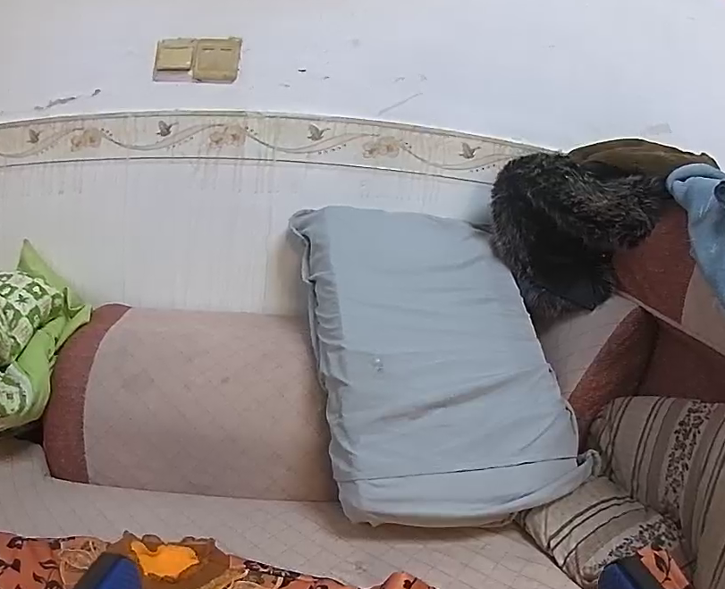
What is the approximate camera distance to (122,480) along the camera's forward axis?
743mm

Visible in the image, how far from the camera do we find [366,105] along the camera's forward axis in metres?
0.987

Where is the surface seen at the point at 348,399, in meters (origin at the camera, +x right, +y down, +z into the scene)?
(-0.018, 0.135, 0.695)

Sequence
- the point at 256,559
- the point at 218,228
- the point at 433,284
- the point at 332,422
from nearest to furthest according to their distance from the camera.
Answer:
1. the point at 256,559
2. the point at 332,422
3. the point at 433,284
4. the point at 218,228

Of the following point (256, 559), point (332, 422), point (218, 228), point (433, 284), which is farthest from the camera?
point (218, 228)

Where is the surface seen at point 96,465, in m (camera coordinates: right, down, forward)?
(-0.409, 0.246, 0.737)

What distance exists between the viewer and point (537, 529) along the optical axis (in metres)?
0.680

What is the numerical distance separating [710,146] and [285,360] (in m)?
1.047

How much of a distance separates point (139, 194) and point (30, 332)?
0.339 m

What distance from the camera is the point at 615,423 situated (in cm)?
76.7

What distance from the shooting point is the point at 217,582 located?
0.535 meters

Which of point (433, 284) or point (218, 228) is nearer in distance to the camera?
point (433, 284)

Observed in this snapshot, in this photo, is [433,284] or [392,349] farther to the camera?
[433,284]

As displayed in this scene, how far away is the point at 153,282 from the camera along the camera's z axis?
3.294ft

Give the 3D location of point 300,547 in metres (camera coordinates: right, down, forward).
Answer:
(-0.080, 0.318, 0.641)

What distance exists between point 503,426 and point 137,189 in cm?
77.1

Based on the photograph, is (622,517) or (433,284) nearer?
(622,517)

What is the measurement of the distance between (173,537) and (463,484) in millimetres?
381

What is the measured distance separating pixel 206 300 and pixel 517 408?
60.7cm

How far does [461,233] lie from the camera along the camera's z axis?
97.4cm

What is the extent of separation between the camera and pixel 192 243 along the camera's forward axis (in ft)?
3.281

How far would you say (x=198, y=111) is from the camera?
958 mm

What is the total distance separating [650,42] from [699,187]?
52.1cm
